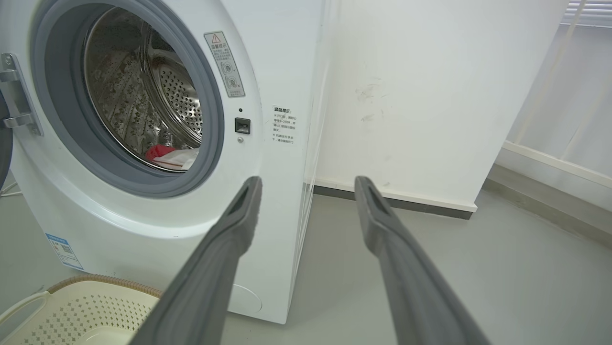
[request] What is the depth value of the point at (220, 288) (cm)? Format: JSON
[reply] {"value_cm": 6.8}
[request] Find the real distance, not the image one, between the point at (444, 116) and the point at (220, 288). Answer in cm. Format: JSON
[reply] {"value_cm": 94.4}
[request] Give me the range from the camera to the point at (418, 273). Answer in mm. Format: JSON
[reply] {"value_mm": 66}
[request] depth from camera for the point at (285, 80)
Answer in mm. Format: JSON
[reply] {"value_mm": 287}
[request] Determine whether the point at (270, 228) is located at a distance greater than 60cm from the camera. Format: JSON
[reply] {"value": false}
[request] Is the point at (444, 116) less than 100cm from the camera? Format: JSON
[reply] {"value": true}
